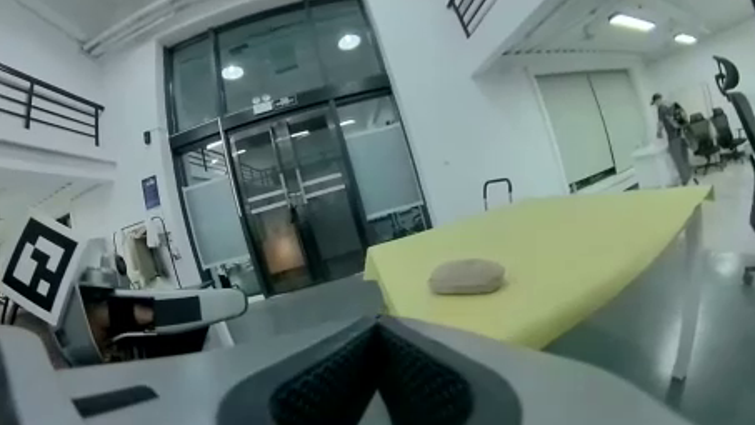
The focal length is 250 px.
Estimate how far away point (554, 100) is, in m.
3.615
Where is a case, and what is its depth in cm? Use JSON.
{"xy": [465, 275], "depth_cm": 47.7}
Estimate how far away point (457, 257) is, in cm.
72.6
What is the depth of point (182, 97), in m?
3.439
